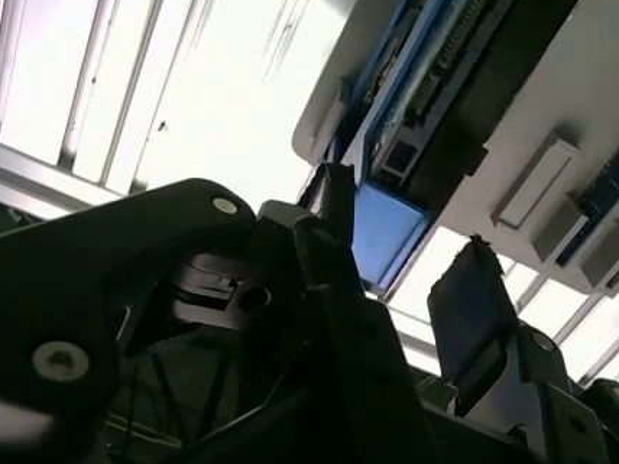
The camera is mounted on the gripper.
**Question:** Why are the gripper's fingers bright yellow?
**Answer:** They are not yellow; they are black.

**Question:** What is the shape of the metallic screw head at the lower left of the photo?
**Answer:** The screw head is round.

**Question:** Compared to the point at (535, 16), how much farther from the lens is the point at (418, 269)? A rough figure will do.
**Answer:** 22 cm

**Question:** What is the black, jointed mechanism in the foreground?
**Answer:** A robotic gripper

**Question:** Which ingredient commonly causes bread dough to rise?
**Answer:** Yeast

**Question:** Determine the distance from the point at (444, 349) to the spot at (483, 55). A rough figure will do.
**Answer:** 7 cm

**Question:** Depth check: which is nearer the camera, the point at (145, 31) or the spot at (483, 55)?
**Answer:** the spot at (483, 55)

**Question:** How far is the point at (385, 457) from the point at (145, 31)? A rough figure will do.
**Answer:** 28 cm

